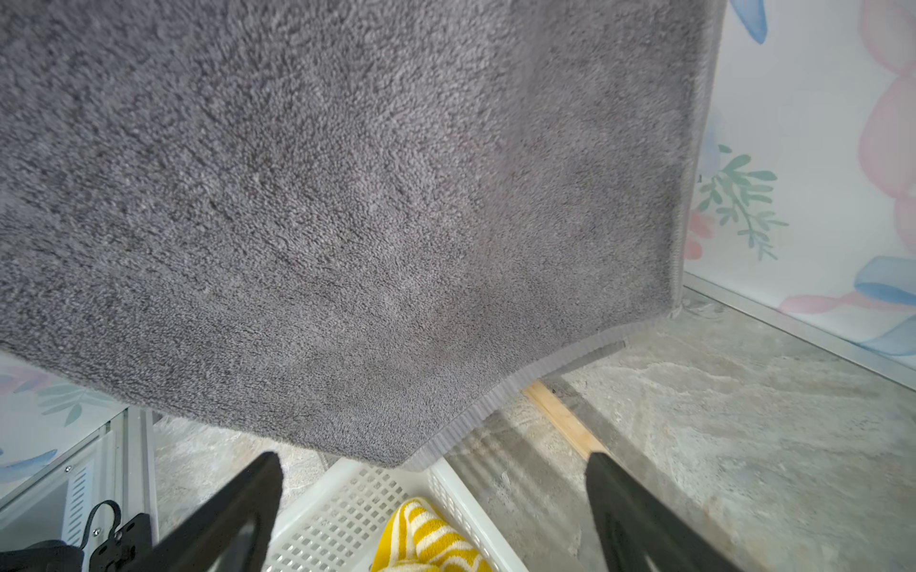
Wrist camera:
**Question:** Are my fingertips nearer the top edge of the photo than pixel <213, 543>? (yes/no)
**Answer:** yes

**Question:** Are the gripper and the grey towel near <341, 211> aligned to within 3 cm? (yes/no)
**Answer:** no

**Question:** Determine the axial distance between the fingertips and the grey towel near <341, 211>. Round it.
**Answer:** about 6 cm

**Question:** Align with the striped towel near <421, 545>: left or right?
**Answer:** left

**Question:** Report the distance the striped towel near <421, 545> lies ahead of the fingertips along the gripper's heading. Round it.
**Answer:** about 9 cm

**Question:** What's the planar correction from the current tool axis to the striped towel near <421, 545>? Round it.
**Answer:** 2 cm left; 22 cm down

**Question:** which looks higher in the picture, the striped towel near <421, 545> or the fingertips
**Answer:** the fingertips

